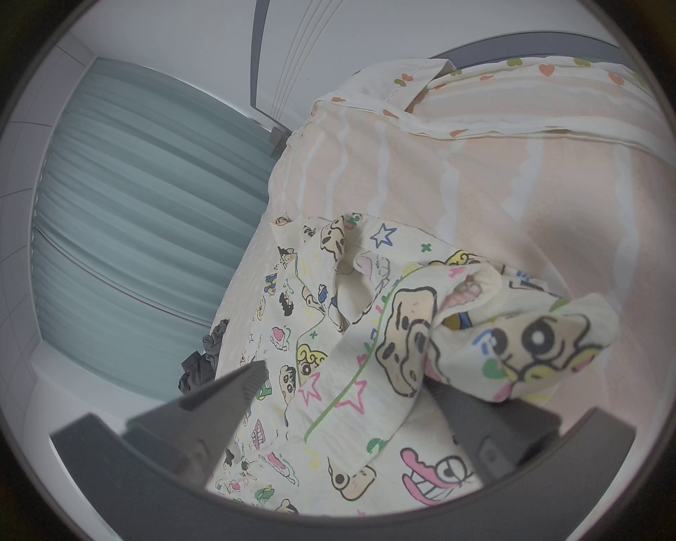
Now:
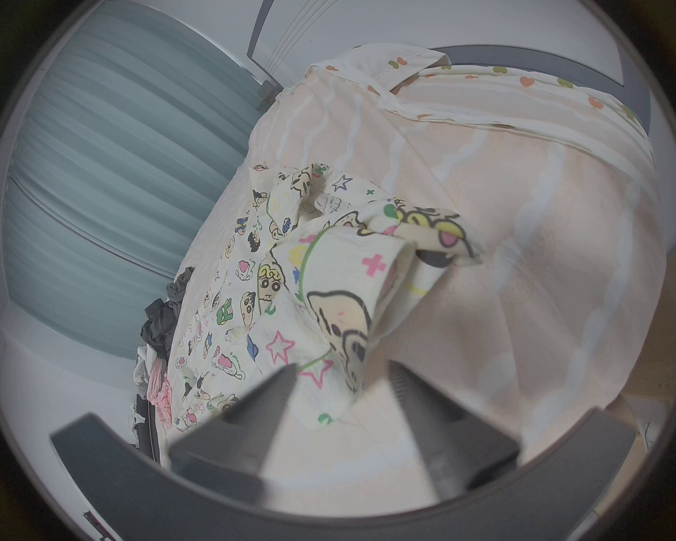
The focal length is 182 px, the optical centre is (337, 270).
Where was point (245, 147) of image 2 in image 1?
[266, 195]
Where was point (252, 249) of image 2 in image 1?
[286, 313]
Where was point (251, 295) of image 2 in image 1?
[291, 371]
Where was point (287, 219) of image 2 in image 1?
[323, 286]
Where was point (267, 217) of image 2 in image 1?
[297, 281]
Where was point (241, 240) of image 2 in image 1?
[272, 301]
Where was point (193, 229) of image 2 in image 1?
[225, 277]
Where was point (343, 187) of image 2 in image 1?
[388, 242]
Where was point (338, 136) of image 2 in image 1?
[365, 175]
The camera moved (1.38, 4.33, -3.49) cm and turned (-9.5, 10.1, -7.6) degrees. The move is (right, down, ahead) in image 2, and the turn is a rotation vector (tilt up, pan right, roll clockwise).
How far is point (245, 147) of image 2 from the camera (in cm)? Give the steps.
Match in image 1: (266, 195)
Lens distortion: too large to triangulate
Depth by eye ≈ 118.3 cm
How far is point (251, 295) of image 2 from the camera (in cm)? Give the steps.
Match in image 1: (291, 371)
Lens distortion: too large to triangulate
Depth by eye ≈ 23.7 cm
